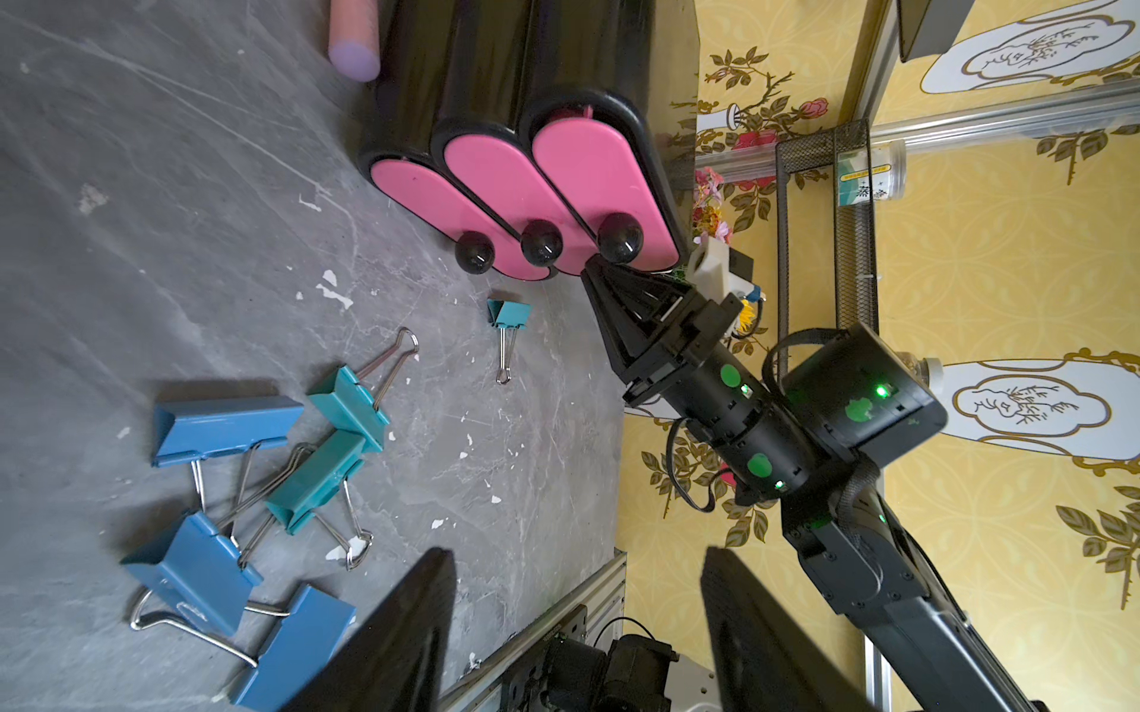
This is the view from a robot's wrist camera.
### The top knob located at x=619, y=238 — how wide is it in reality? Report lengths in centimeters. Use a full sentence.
The real width of the top knob located at x=619, y=238 is roughly 3.0 cm.

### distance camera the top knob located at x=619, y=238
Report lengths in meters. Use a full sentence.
From where the picture was taken, the top knob located at x=619, y=238 is about 0.249 m away.

